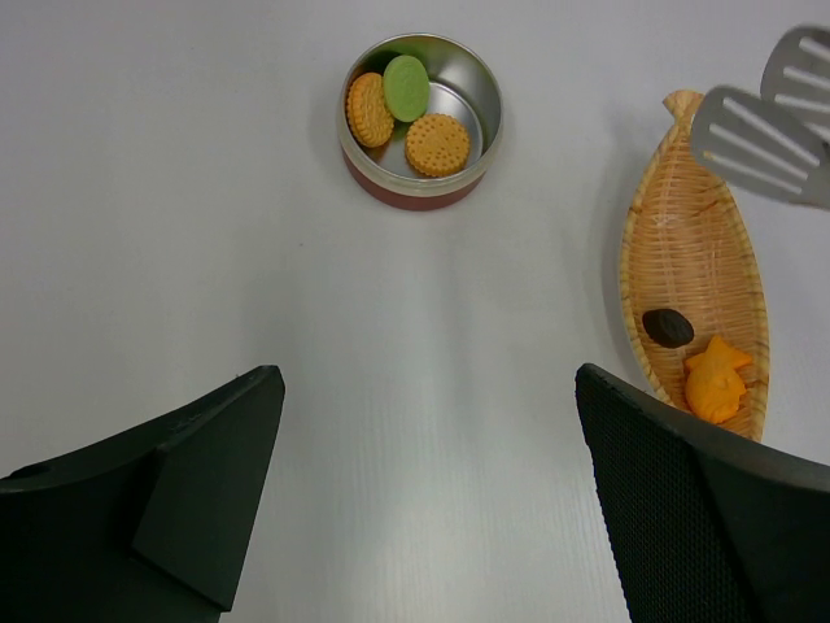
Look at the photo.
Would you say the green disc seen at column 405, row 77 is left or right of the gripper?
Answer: Left
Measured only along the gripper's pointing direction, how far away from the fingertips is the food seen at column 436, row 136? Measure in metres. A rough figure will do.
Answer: Around 0.26m
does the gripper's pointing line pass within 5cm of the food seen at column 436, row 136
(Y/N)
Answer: N
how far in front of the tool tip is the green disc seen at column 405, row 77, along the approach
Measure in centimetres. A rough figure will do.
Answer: Around 28cm
